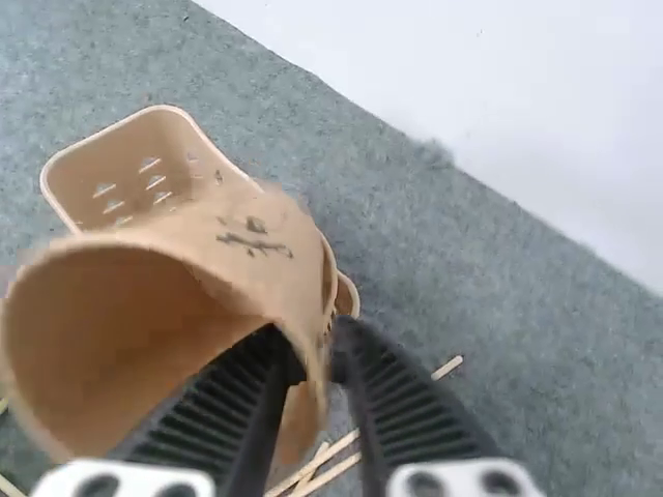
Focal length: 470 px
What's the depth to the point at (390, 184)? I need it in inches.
17 inches
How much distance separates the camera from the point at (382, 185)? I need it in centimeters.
44 centimeters
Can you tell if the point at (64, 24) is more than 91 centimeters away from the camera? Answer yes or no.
No
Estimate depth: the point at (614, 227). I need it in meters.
0.40 meters
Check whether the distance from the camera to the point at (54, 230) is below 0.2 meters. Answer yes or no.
No
